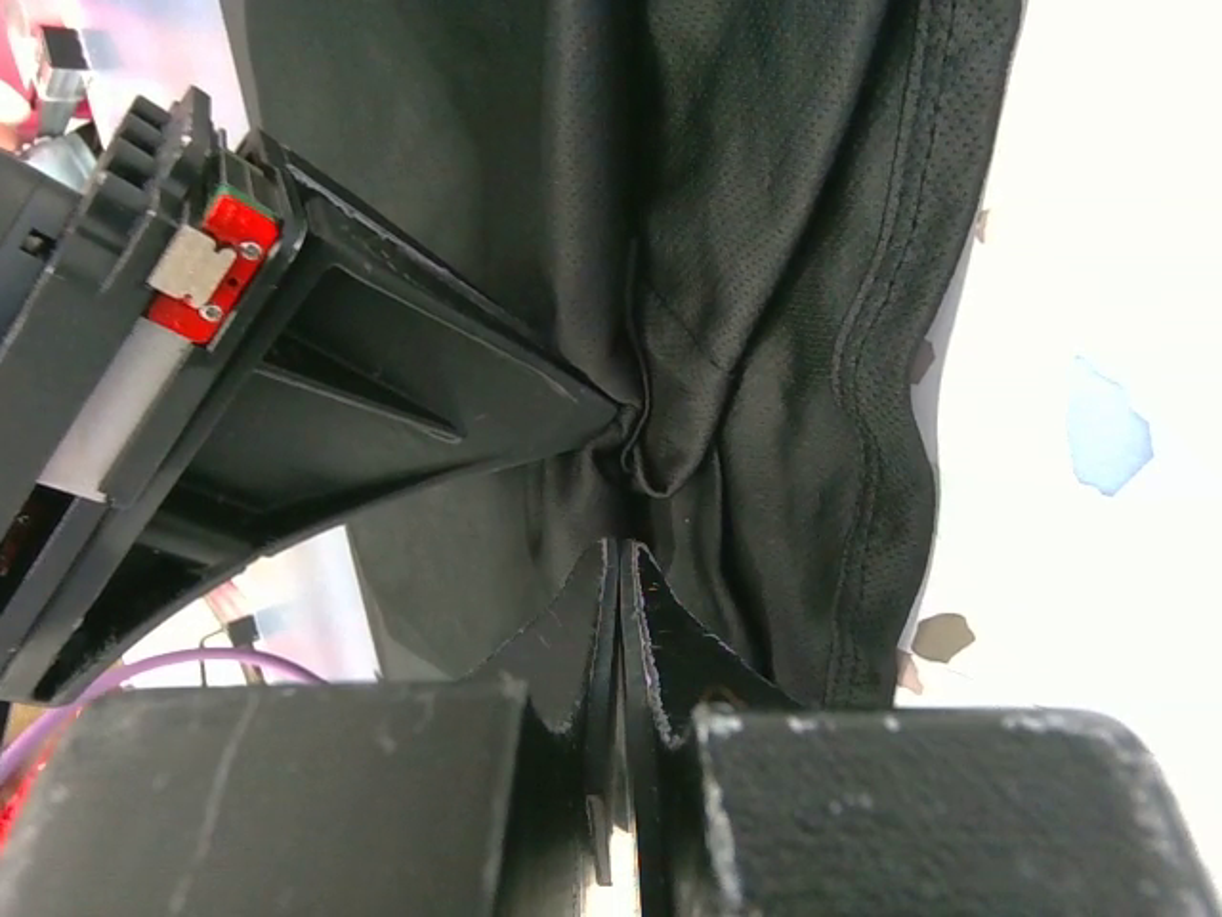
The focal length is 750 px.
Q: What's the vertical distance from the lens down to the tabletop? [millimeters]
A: About 112 mm.
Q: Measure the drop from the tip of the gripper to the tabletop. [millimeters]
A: About 31 mm.
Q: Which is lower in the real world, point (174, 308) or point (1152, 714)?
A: Point (1152, 714).
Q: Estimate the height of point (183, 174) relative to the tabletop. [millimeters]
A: About 89 mm.
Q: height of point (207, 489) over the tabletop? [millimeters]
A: About 92 mm.
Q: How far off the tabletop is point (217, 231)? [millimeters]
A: About 88 mm.
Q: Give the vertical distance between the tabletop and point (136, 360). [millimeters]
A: About 100 mm.
